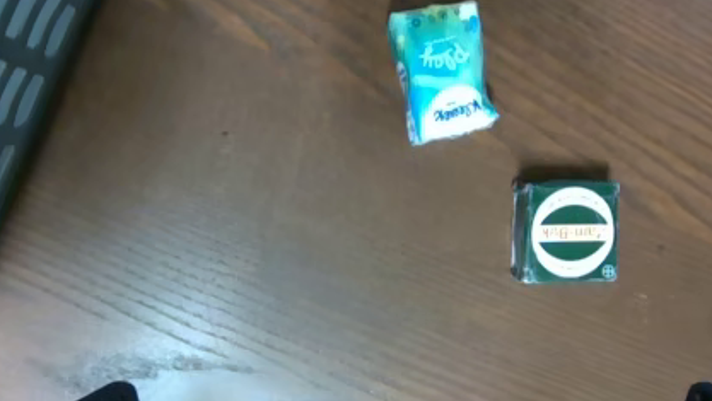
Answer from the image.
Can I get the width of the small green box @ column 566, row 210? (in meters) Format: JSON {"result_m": 0.067}
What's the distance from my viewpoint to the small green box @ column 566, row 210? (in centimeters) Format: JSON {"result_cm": 34.2}
